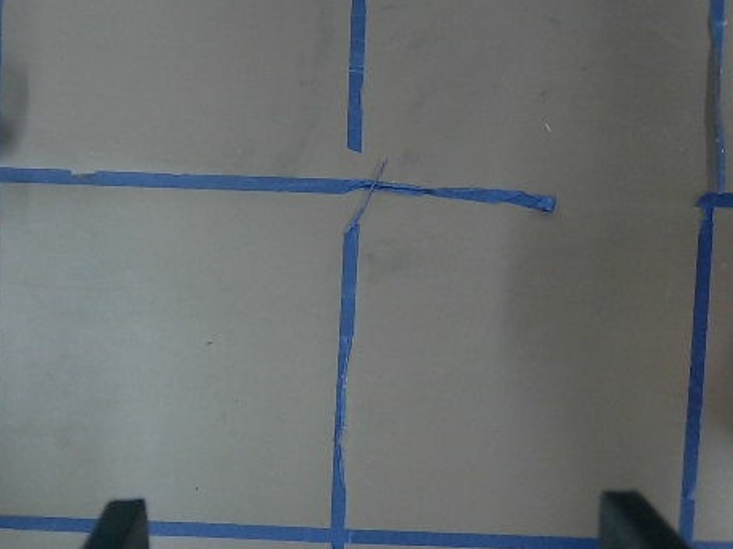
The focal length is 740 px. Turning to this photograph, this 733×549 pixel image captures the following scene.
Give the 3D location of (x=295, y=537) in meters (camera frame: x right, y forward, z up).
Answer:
(-0.049, 0.510, -0.179)

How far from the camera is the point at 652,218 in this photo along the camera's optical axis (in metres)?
0.508

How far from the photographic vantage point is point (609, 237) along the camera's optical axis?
508 millimetres

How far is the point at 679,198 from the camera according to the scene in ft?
1.668

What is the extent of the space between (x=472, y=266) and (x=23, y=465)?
335 millimetres

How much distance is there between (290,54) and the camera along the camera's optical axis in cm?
48.5

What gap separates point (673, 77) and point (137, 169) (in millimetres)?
362

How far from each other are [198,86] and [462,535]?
1.157 feet

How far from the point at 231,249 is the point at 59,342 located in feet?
0.438

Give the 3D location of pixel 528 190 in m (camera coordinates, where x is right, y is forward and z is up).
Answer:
(0.108, 0.502, 0.057)

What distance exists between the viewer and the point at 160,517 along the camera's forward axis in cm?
50.4

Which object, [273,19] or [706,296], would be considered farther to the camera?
[706,296]

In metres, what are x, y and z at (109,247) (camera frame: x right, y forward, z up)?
(-0.173, 0.487, 0.018)

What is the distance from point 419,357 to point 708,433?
0.664 feet

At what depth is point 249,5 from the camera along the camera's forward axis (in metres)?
0.480

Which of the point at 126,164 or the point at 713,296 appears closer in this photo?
the point at 126,164

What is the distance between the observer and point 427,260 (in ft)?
1.644

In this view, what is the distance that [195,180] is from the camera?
0.487m

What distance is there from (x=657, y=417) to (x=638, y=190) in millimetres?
155

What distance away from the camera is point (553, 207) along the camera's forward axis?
50.3 cm

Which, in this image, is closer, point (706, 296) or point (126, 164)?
point (126, 164)
